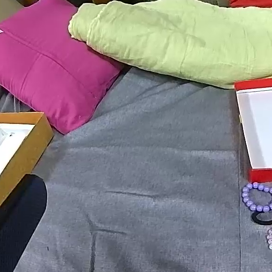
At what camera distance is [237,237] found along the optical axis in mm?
342

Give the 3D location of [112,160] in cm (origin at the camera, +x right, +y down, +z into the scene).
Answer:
(-4.3, 4.4, 51.5)

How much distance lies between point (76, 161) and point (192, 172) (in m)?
0.218

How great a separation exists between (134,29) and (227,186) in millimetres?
409

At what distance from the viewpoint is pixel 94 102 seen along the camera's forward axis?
0.657 meters

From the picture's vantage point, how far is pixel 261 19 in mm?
728

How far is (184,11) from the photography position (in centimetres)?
78.7

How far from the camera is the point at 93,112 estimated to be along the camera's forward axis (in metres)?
0.651

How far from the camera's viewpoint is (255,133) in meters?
0.479

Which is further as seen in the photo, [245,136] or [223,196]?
[245,136]

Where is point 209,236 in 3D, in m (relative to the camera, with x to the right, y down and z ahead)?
(0.093, 0.135, 0.354)

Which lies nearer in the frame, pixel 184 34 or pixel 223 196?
pixel 223 196

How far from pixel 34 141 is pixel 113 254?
0.957 ft

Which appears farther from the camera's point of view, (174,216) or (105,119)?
(105,119)

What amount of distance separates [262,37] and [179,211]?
0.466 meters

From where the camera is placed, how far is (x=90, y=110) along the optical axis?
2.109 feet

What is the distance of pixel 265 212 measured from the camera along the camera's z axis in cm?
35.9

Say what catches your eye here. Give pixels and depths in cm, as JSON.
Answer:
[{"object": "orange box", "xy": [17, 162], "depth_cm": 50.1}, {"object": "magenta cushion", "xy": [45, 64], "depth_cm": 63.4}]
